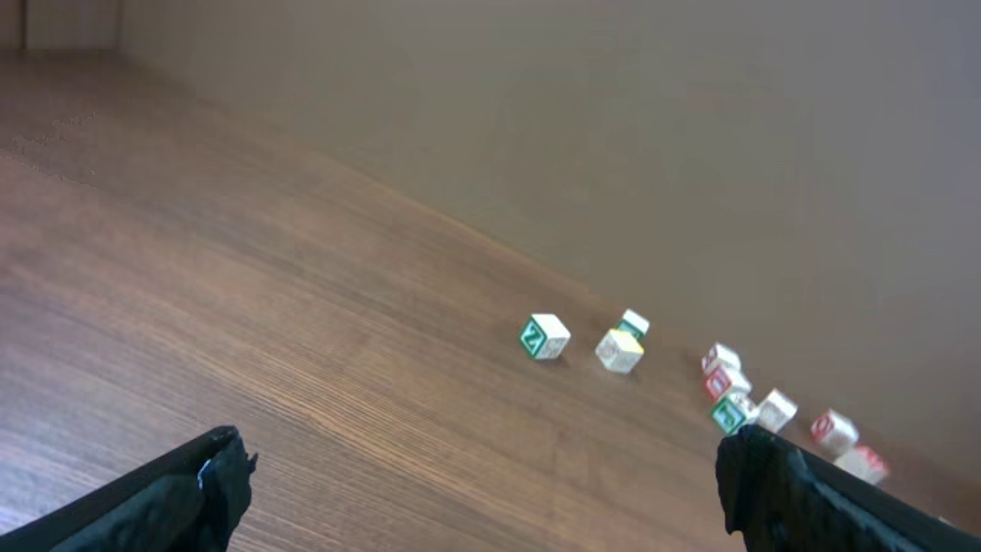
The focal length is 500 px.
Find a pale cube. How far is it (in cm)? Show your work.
Position in the image: (546, 336)
Endpoints: (527, 320), (560, 354)
Size in pixels = √((560 − 527)² + (354 − 320)²) = 47 px
Actual size ≈ 4.4 cm
Depth = focal length × actual size ÷ size in pixels = 500 × 4.4 ÷ 47 = 46.8 cm
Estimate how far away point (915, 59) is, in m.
0.484
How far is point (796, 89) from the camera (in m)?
0.513
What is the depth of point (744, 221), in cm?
58.1
